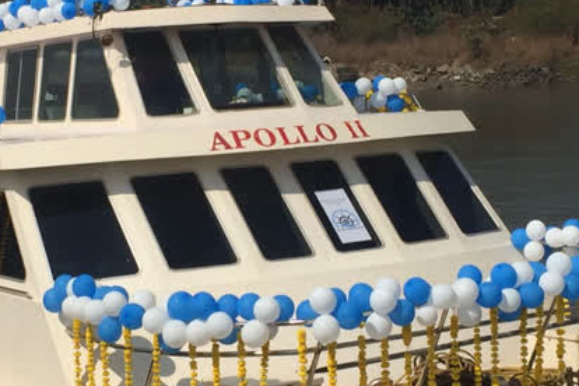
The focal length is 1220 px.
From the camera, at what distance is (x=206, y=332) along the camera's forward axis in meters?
6.14

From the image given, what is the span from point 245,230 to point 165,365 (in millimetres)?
1196

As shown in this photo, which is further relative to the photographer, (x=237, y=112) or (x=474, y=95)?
(x=474, y=95)

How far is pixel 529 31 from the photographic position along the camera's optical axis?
5916 centimetres

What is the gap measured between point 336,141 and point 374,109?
2.05m

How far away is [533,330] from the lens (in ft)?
23.4

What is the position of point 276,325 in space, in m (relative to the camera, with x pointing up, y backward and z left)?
(-0.68, -6.23, 0.07)

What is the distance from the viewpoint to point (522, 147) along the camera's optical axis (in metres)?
34.5

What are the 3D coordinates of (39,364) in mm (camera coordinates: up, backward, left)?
(-1044, -7333, 1521)

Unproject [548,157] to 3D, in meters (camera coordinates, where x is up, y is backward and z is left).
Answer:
(0.93, -32.18, -6.76)

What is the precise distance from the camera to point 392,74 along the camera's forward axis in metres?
58.0

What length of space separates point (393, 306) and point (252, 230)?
1851mm

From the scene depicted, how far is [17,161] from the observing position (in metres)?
7.38

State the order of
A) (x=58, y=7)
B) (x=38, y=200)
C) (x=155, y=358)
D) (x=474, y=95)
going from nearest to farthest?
1. (x=155, y=358)
2. (x=38, y=200)
3. (x=58, y=7)
4. (x=474, y=95)

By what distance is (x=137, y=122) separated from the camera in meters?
8.24

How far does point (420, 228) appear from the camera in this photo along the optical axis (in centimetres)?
855

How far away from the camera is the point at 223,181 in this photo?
7.90 metres

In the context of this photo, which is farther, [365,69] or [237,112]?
[365,69]

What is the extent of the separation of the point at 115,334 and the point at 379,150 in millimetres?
2922

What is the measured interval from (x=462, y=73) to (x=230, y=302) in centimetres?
5255

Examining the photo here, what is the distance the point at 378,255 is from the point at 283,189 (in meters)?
0.77

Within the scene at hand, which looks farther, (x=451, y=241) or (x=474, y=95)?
(x=474, y=95)

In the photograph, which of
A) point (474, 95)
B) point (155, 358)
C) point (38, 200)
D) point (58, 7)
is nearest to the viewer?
point (155, 358)
